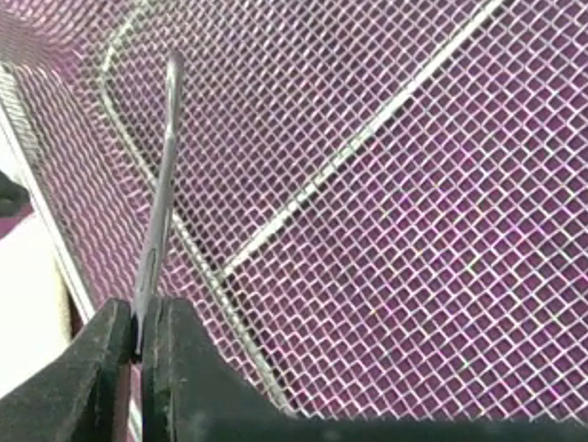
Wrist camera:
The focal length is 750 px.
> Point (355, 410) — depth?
About 27.6 cm.
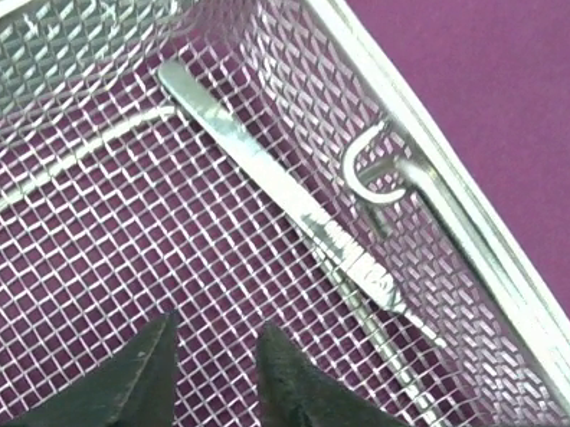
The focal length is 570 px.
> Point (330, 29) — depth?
About 11.6 cm.
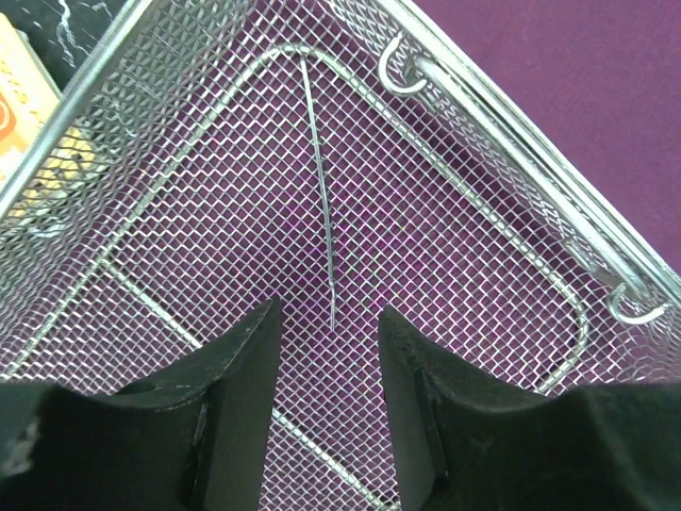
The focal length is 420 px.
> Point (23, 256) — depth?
About 21.7 cm.
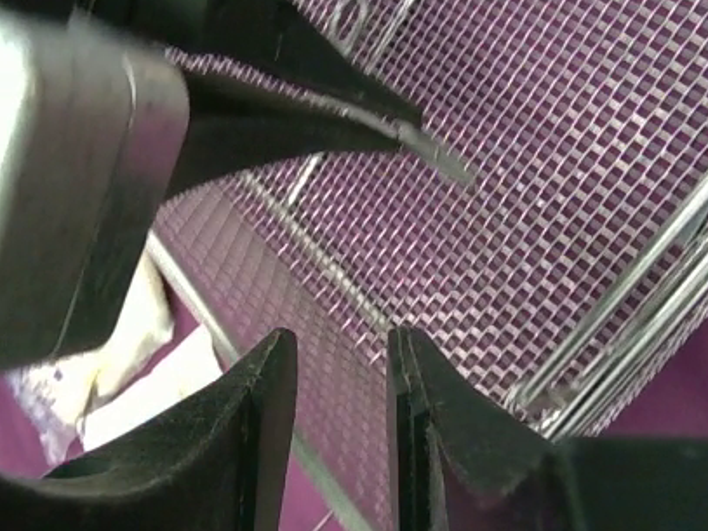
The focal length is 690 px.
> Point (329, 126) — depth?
About 19.5 cm.
